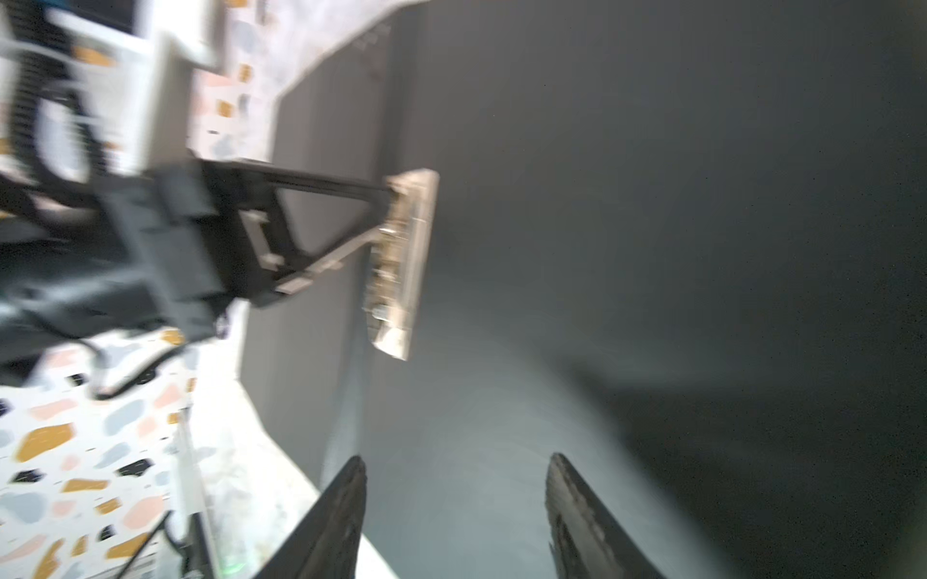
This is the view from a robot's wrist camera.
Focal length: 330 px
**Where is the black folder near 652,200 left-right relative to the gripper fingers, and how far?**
65 millimeters right

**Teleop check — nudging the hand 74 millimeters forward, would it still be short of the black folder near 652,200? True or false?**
false

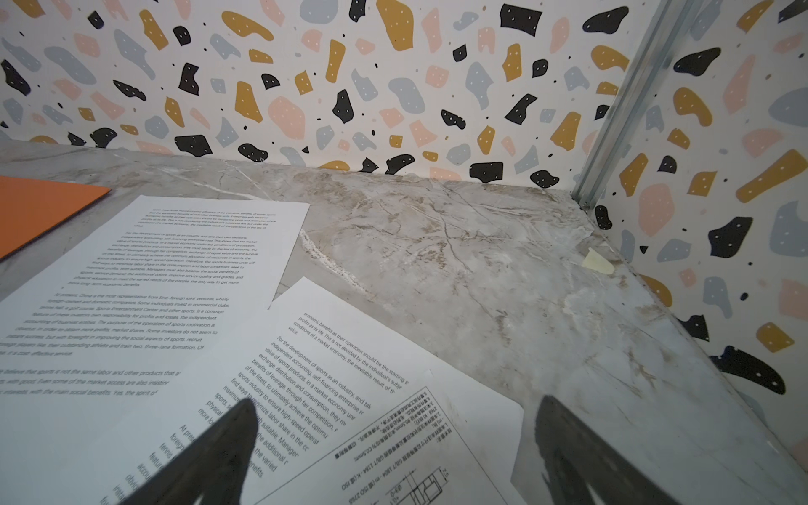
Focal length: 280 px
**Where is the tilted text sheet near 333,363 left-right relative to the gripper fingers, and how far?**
46 millimeters left

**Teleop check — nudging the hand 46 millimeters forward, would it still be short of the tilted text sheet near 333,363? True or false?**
true

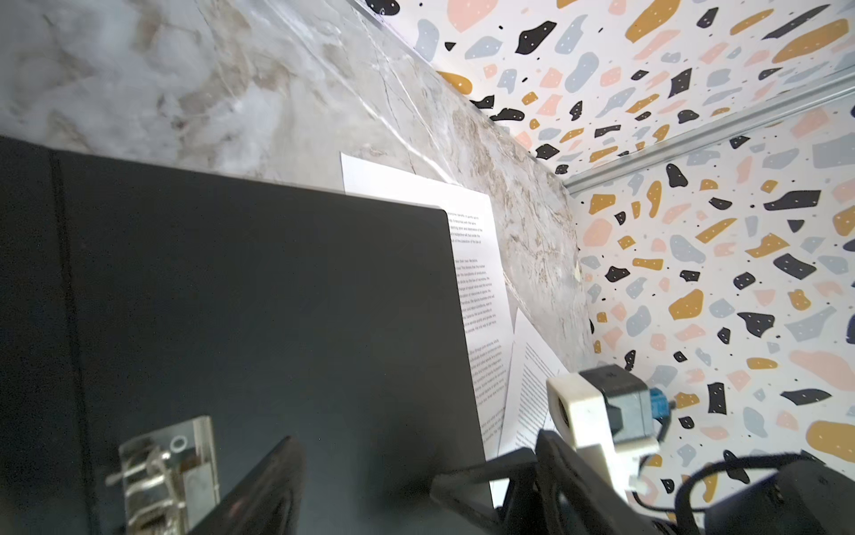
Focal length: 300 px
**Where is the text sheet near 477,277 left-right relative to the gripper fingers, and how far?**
61 millimeters right

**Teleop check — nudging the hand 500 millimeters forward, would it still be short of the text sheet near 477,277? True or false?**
false

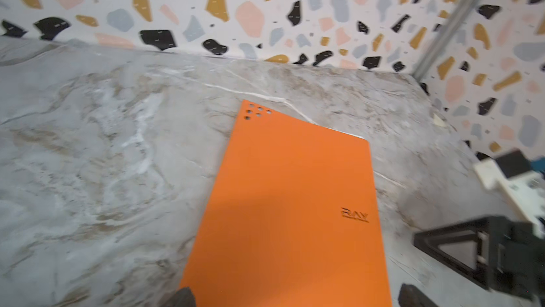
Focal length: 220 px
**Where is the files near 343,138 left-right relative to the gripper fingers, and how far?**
87 millimeters right

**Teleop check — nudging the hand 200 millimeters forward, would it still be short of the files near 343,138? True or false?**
true

